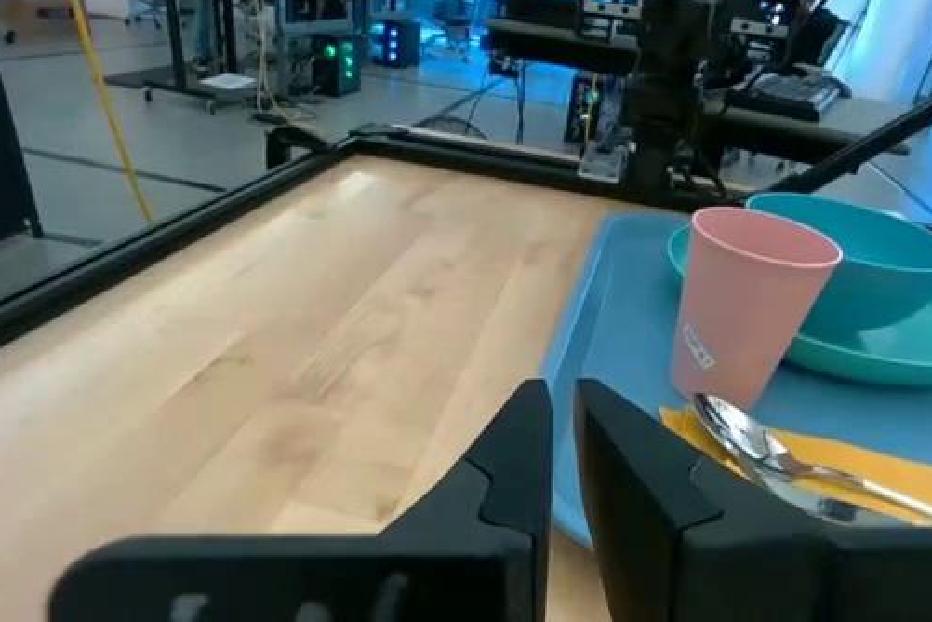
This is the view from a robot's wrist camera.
Operator: To aim at the handle at 873,488, where should the TCP go, across and up or down (centimetres)?
Robot: right 18.5; down 14.8
Operator: The spoon at 752,442: lateral and vertical shift needed to align the TCP (centimetres)?
Robot: right 12.6; down 13.0
Operator: Distance the end effector must still advance to come level with the spoon at 752,442 (centimetres)? Leave out the unit.
Robot: 18.1
